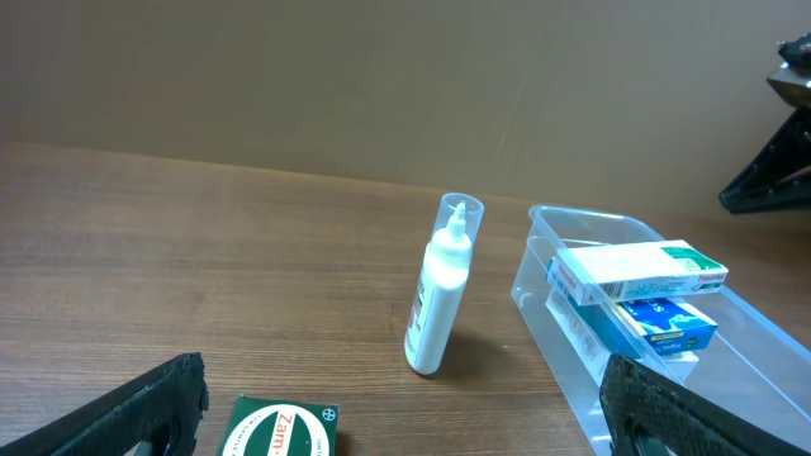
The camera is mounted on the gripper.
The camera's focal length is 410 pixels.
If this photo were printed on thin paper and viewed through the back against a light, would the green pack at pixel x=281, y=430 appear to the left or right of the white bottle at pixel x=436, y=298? right
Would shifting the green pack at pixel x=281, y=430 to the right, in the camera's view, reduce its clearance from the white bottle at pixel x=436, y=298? yes
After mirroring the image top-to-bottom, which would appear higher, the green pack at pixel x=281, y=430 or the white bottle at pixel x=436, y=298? the green pack
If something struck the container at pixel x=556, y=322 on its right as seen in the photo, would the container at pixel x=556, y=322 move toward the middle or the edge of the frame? the middle
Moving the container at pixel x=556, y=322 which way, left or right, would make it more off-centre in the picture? right
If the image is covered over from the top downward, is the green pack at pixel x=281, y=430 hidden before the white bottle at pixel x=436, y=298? no
